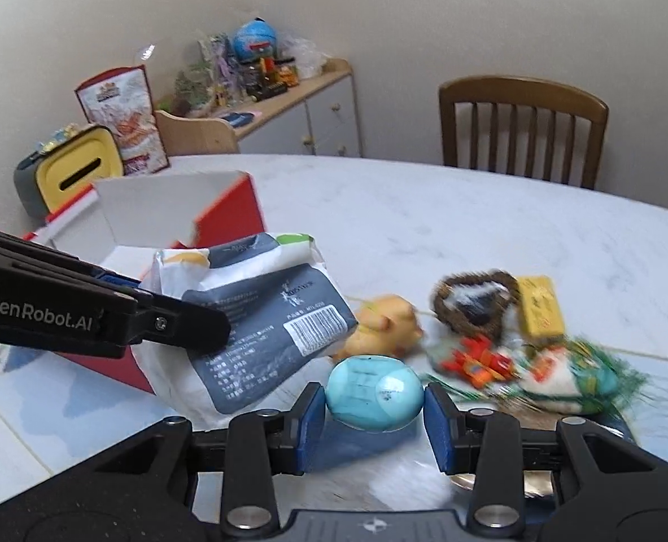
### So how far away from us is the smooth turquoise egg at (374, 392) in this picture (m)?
Depth: 0.135 m.

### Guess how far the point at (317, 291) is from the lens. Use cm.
It's 22.1 cm away.

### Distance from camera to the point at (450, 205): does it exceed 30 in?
No.

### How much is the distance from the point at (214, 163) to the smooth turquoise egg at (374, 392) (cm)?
71.8 cm or so.

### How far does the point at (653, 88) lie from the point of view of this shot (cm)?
The point at (653, 88) sits about 81.5 cm away.

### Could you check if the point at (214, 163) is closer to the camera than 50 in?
Yes.

